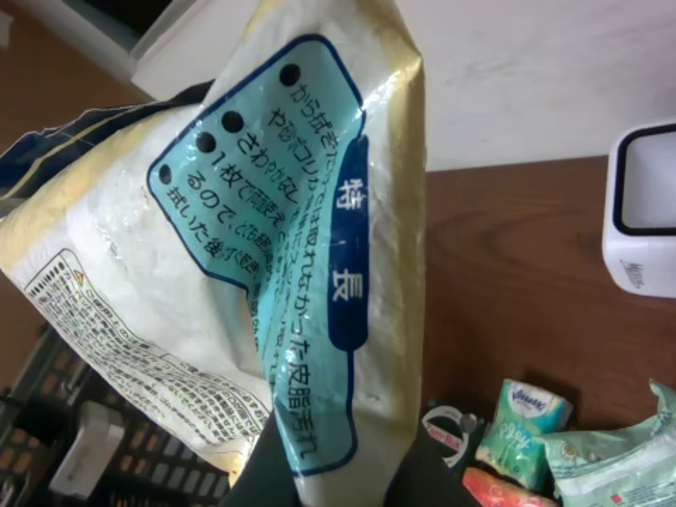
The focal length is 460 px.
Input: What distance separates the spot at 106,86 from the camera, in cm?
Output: 84.0 centimeters
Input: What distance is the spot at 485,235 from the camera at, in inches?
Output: 20.9 inches
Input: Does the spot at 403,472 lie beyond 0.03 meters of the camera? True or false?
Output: true
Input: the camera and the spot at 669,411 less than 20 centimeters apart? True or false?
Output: false
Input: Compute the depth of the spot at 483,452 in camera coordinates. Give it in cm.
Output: 38.1 centimeters
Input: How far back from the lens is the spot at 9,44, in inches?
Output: 29.7 inches
